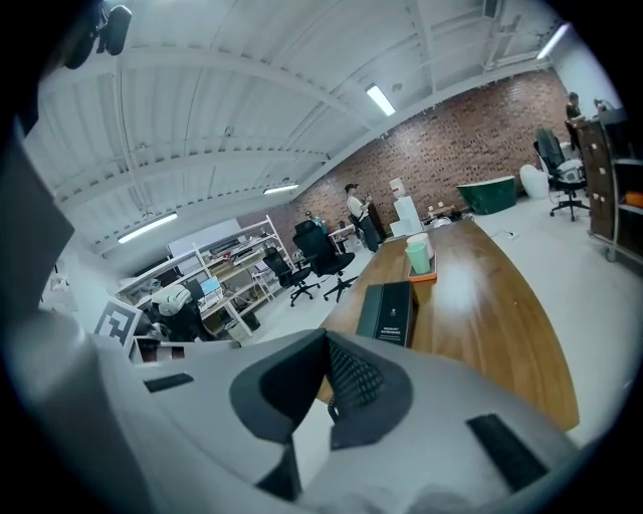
Find the distance between the surface at (361, 127) and the camera. Use feet.
9.1 feet.
I'd like the distance from the camera to the surface at (206, 157). Use feet.
5.3 feet.
Say the depth of the surface at (290, 206). Use feet.
17.2 feet.
What's the depth to the surface at (218, 287) (feet)?
6.8 feet.
Tell me the distance between the camera and the surface at (304, 172). Use feet.
13.7 feet.
Which has the larger distance to the camera, the surface at (425, 341) or the surface at (458, 228)?
The surface at (458, 228).
distance from the surface at (458, 228) to the surface at (425, 341) (feet)?
2.1 feet.
